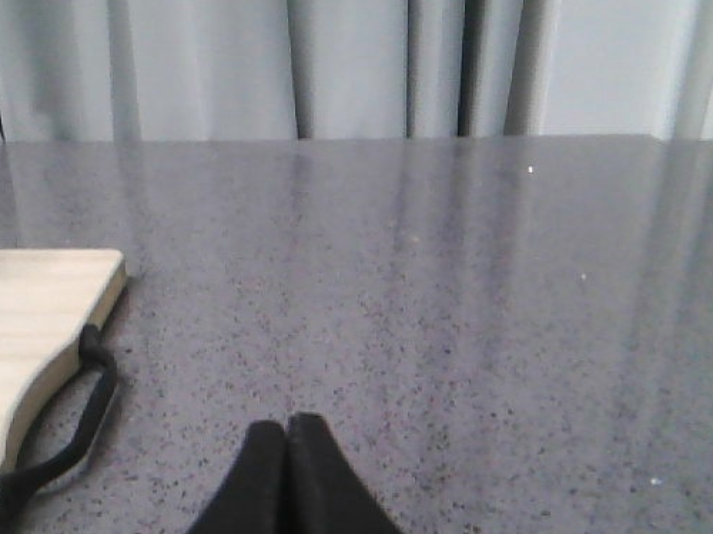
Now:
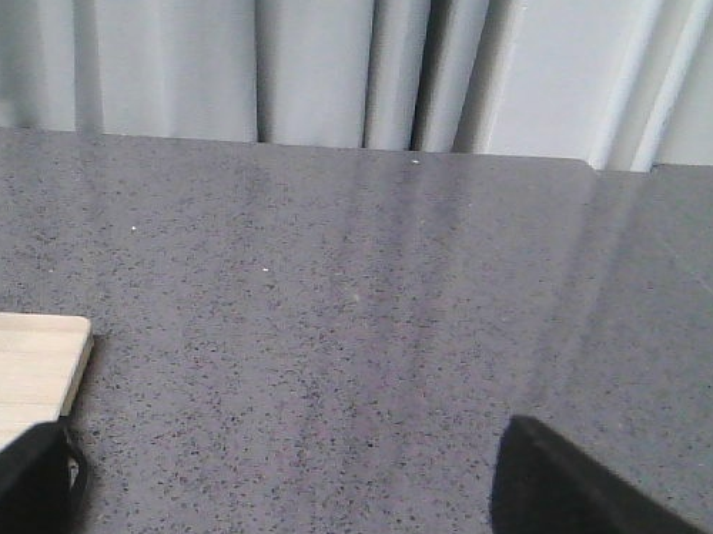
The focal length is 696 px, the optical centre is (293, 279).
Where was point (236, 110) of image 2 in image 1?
[273, 106]
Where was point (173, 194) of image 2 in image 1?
[211, 176]
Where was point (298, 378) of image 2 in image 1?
[357, 301]
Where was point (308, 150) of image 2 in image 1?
[350, 142]
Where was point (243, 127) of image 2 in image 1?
[282, 127]
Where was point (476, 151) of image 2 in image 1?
[530, 133]
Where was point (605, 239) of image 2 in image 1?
[686, 190]
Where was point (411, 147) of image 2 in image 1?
[459, 134]
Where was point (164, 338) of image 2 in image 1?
[204, 276]
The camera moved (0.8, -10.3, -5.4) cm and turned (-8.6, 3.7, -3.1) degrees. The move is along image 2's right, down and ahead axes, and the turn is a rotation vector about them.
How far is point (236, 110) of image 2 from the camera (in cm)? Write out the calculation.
Same point in image 1: (273, 106)
Lens distortion: small
With the camera's turn undone = (273, 106) rotated by (8.6, -3.7, 3.1) degrees = (238, -13)
Shift in y = -13 − 110 = -123 px
Pixels from centre = -13 − 279 = -292 px
Depth = (focal length × move down − pixels from centre × move ahead) / shift = (696 × (-10.3) − (-292) × (-5.4)) / (-123) = (-7168.8 − 1576.8) / (-123) = -8745.6 / (-123) = 71.1 cm
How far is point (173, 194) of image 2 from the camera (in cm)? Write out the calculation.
Same point in image 1: (211, 176)
Lens distortion: small
With the camera's turn undone = (211, 176) rotated by (8.6, -3.7, 3.1) degrees = (170, 59)
Shift in y = 59 − 194 = -135 px
Pixels from centre = 59 − 279 = -220 px
Depth = (focal length × move down − pixels from centre × move ahead) / shift = (696 × (-10.3) − (-220) × (-5.4)) / (-135) = (-7168.8 − 1188) / (-135) = -8356.8 / (-135) = 61.9 cm
